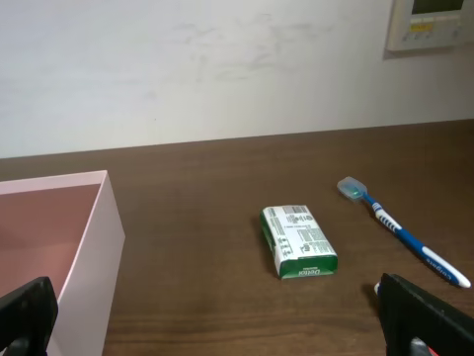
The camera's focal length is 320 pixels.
Is the toothbrush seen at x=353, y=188 right of the gripper or left of it?
a) right
b) left
a)
How far must the end effector move forward until its tips are level with the toothbrush?
a) 12.1 inches
b) 4.4 inches
c) 2.7 inches
d) 7.3 inches
a)
